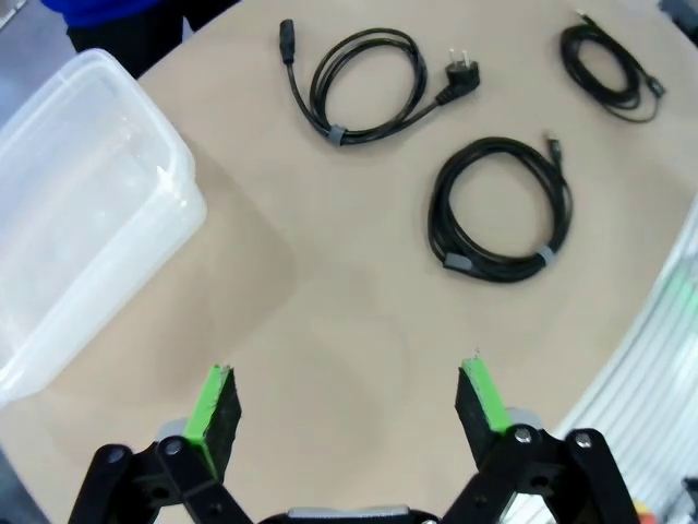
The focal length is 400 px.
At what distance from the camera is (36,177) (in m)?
0.328

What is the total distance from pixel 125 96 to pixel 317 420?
0.325m

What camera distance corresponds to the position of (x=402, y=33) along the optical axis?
392 millimetres

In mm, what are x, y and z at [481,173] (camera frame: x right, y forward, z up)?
(131, 366, 94)

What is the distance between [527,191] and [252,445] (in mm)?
357

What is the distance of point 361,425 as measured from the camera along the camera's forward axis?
328mm

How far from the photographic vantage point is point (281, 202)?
36.4cm

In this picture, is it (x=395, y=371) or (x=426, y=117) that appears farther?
(x=426, y=117)

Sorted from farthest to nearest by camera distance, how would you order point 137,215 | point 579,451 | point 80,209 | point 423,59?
point 423,59, point 80,209, point 137,215, point 579,451

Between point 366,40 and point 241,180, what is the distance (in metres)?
0.208

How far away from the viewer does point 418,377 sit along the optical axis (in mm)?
335

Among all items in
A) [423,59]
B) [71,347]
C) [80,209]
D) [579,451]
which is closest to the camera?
[579,451]

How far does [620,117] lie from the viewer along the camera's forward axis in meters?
0.382

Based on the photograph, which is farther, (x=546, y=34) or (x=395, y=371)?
(x=546, y=34)

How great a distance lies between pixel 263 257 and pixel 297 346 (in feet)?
0.283

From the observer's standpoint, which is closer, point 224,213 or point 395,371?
point 395,371

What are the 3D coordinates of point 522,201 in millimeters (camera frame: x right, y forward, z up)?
(173, 362, 67)

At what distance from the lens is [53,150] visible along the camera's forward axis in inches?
12.79

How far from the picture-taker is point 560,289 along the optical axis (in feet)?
1.138

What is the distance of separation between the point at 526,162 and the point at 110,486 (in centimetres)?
41.1

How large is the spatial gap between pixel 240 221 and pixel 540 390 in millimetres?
325

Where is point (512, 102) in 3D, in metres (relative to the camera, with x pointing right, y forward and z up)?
(0.180, 0.382, 0.183)

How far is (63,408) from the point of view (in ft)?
1.077
